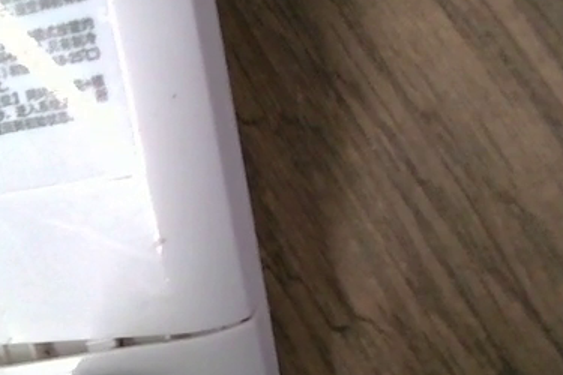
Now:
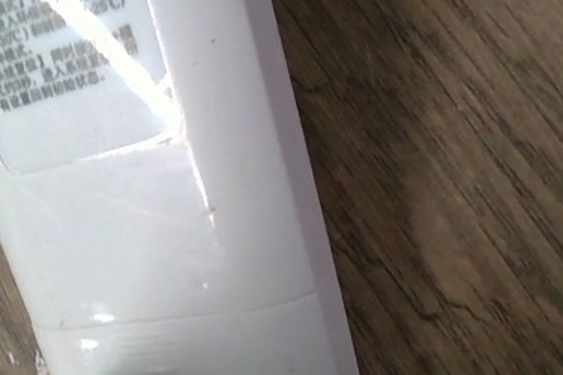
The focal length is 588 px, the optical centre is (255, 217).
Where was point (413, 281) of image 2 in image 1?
[327, 296]
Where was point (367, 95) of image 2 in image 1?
[295, 130]
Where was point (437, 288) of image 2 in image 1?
[347, 303]
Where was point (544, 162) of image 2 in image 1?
[440, 199]
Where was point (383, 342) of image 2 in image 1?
[298, 350]
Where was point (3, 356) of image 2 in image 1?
out of view
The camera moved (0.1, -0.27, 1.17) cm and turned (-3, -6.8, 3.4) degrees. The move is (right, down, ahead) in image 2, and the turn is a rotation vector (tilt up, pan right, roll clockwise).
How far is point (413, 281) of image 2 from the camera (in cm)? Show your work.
Match in image 1: (327, 296)
Lens distortion: small
Without the rotation = (327, 296) rotated by (3, 6.8, -3.4) degrees = (402, 260)
Parallax in y = 260 - 281 = -21 px
Pixels from centre = 260 - 217 = 43 px
Depth = (focal length × move down - pixels from centre × move ahead) / parallax = (588 × (-0.27) - 43 × 1.17) / (-21) = (-158.76 - 50.31) / (-21) = -209.07 / (-21) = 10.0 cm
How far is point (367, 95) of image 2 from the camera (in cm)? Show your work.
Match in image 1: (295, 130)
Lens distortion: small
Without the rotation = (295, 130) rotated by (3, 6.8, -3.4) degrees = (360, 92)
Parallax in x = 360 - 367 = -7 px, too small to triangulate
Estimated depth ≈ 10.3 cm
